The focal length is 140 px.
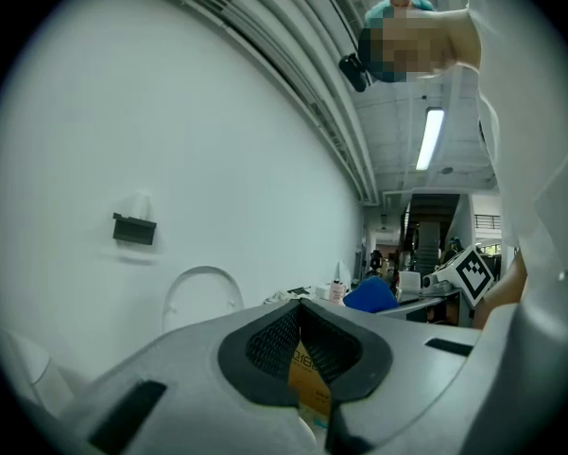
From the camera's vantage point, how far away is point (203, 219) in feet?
2.197

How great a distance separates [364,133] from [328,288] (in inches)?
86.04

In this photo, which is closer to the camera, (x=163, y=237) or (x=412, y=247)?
(x=163, y=237)

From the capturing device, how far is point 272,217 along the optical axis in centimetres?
104.9

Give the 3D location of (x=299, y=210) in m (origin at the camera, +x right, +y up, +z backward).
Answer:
(0.140, 0.158, -1.311)

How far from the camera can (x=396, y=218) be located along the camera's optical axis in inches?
128.24

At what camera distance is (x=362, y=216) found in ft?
11.240

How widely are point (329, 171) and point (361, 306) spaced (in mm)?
1944

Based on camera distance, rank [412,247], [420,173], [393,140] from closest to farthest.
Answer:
[393,140]
[420,173]
[412,247]

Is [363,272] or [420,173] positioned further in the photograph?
[363,272]

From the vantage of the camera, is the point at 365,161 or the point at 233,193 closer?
the point at 233,193

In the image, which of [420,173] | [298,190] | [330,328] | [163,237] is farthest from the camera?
[420,173]

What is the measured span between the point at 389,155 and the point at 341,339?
2.892 m

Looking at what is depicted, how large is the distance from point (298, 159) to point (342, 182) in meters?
1.301

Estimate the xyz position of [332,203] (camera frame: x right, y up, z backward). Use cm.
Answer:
(67.4, 33.5, -192.2)

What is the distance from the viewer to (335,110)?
1149 millimetres

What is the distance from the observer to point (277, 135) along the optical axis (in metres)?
1.045

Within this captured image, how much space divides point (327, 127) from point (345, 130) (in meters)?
0.263

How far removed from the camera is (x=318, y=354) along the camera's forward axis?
0.230 ft

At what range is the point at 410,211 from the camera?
2888 mm

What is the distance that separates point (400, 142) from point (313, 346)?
267.0 centimetres

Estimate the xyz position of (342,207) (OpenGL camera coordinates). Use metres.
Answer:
(0.977, 0.336, -2.262)

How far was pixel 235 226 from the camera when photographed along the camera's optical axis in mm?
815
